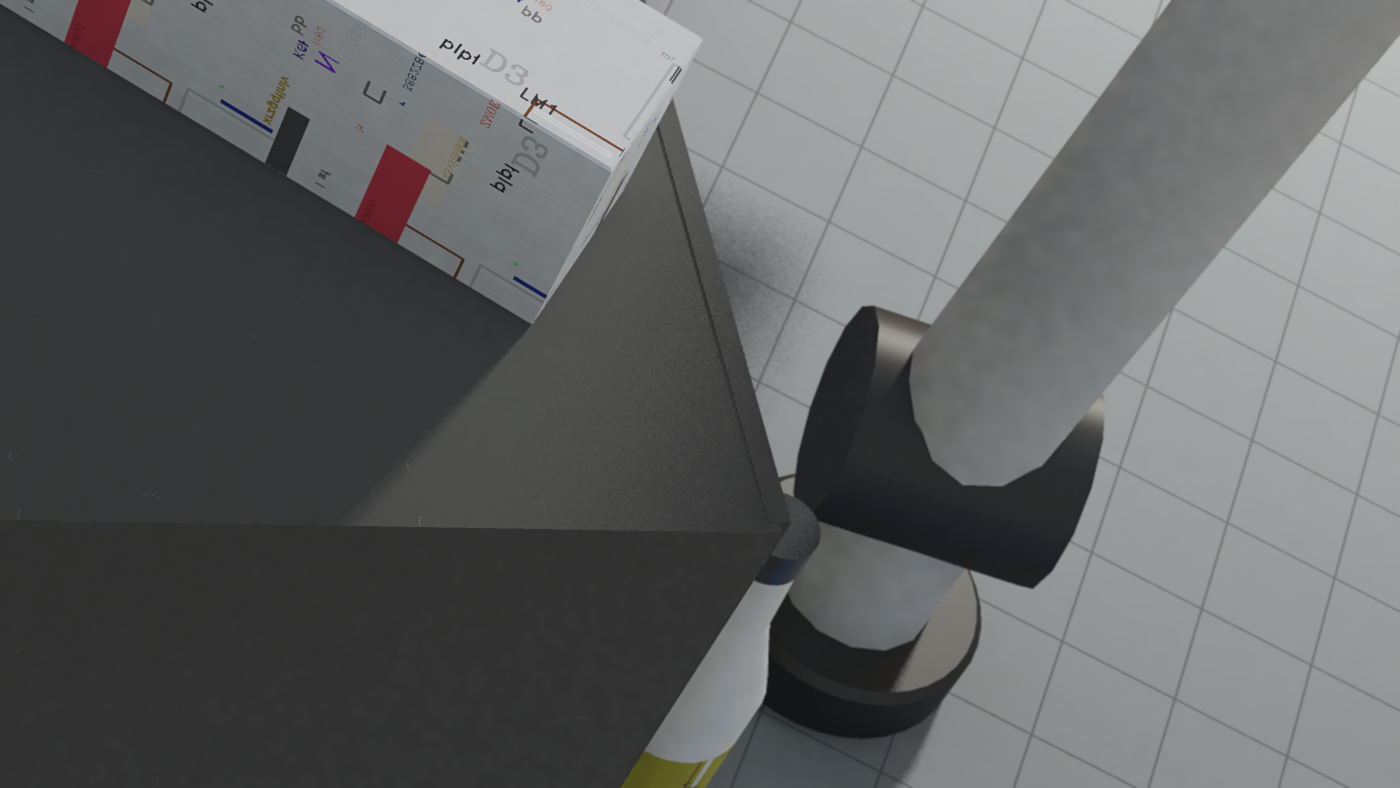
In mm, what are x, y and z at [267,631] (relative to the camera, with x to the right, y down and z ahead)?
(-125, 69, 1096)

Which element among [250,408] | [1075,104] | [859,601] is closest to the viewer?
[250,408]

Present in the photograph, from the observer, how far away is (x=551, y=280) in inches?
43.82

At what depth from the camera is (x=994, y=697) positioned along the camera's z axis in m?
1.662

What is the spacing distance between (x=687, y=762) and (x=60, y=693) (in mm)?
386

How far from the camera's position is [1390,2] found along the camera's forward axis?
1250 millimetres

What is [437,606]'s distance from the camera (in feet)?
3.628

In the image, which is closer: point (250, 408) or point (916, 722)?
point (250, 408)

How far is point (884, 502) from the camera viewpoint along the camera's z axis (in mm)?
1516

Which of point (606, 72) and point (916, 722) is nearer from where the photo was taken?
point (606, 72)

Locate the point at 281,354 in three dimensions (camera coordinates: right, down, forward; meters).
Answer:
(-0.120, -0.011, 1.088)

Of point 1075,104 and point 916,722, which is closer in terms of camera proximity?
point 916,722

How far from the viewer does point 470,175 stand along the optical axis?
1099mm

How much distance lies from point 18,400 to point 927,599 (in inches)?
24.24

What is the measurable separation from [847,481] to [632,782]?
0.508ft

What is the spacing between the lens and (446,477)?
1083 millimetres

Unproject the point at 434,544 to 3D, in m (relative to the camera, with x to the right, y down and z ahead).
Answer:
(-0.076, 0.043, 1.078)

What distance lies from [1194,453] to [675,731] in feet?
1.510

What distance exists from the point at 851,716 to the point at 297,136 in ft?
1.837

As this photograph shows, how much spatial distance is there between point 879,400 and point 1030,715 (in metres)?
0.225

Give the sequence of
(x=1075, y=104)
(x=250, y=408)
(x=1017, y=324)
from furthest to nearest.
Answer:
(x=1075, y=104), (x=1017, y=324), (x=250, y=408)

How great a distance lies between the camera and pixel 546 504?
1090mm

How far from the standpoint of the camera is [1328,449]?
183.1 cm
